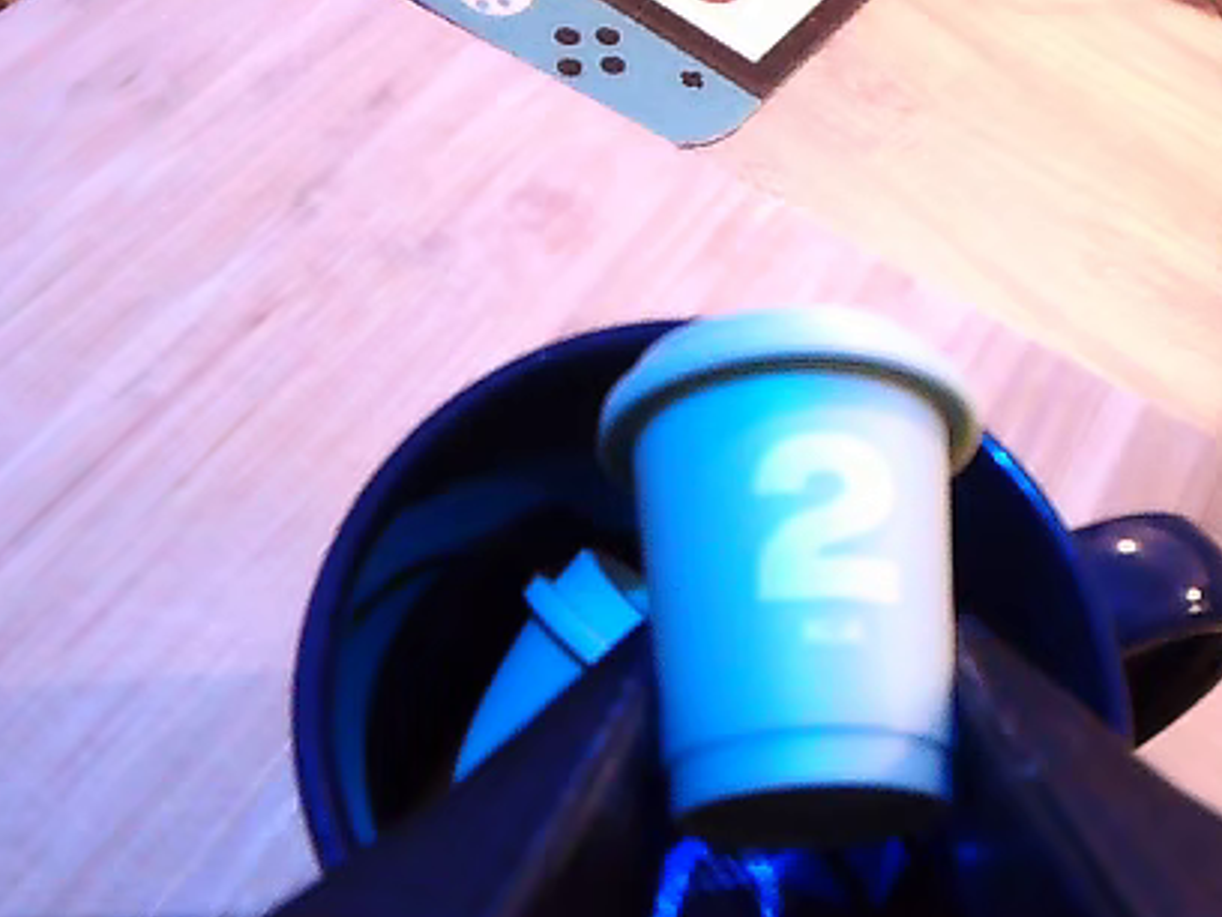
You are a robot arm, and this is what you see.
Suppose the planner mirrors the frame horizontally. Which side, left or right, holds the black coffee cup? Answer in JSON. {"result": "right"}
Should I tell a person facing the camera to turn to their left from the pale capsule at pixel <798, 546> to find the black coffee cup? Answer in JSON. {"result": "no"}
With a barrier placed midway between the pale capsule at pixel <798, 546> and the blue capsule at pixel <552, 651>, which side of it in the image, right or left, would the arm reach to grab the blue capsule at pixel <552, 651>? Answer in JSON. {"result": "left"}
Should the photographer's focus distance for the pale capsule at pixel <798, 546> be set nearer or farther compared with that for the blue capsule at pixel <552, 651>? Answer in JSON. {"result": "nearer"}
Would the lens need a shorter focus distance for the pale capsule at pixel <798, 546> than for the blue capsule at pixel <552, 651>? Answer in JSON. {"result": "yes"}
